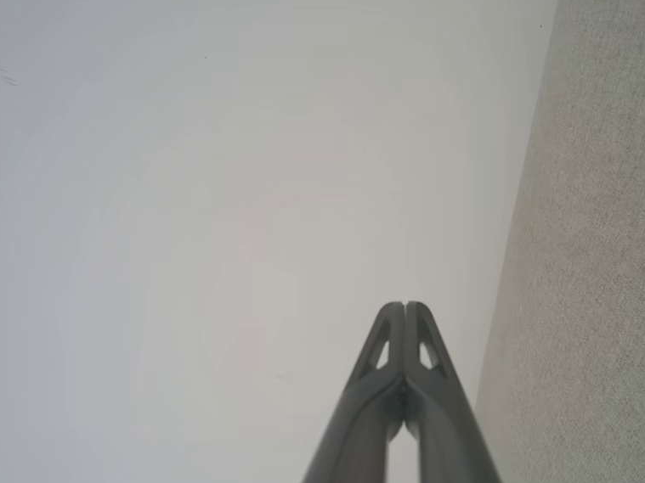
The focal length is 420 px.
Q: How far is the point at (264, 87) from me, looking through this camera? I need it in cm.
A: 53.5
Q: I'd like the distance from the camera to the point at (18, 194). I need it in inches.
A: 24.4
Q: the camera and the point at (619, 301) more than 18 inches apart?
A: No
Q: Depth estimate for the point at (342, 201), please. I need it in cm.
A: 59.3
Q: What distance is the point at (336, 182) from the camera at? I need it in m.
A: 0.583
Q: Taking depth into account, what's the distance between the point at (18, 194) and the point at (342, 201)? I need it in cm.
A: 42.4
